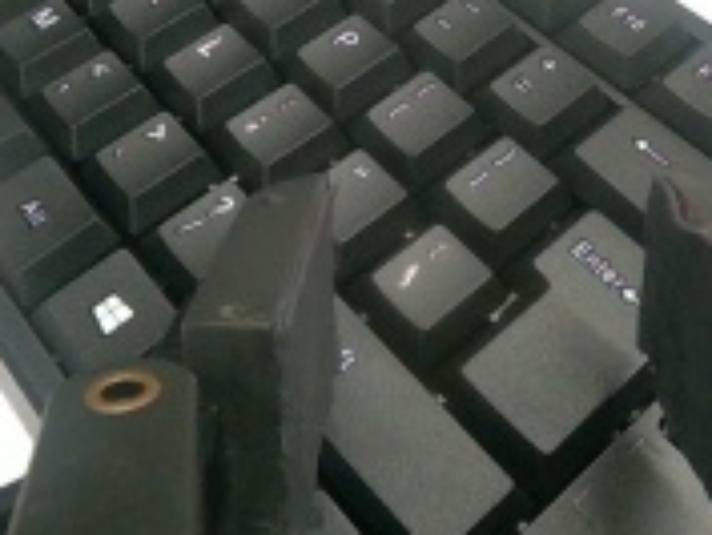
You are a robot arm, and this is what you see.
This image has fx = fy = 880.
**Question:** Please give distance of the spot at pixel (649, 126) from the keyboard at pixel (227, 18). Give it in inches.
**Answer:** 3.1 in

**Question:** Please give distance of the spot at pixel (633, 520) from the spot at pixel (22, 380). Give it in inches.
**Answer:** 3.5 in

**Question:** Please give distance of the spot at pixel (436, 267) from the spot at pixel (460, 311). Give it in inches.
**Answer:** 0.3 in

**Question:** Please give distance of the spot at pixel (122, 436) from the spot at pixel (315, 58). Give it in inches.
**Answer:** 3.9 in

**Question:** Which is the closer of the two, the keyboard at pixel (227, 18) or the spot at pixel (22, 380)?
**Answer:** the spot at pixel (22, 380)

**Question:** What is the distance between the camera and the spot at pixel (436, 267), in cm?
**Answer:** 12.8 cm

